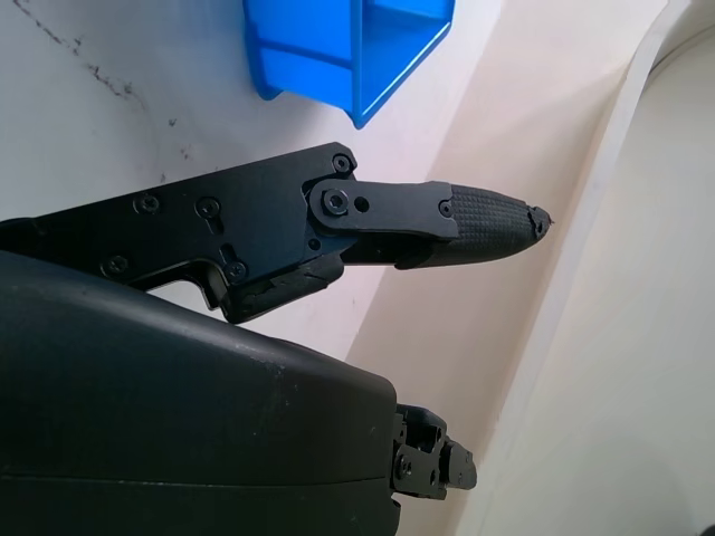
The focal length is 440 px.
1. I want to know how far the surface at (506, 509) is from the surface at (531, 25).
Somewhere around 760 mm.
2. How far into the scene is the surface at (623, 265), counting from the camera?
Roughly 691 mm.
3. Tell me if the surface at (365, 82) is farther away than the surface at (531, 25). Answer yes or no.
No.
4. Not the pixel distance, the real one: how far is the surface at (623, 265) from the surface at (581, 402)?
My estimate is 226 mm.
5. Quick one: depth of the surface at (506, 509)?
About 643 mm from the camera.
6. From this vantage point, how far off is the surface at (287, 233)?
83 mm.
7. distance the surface at (365, 82) and the surface at (287, 233)
Around 188 mm.
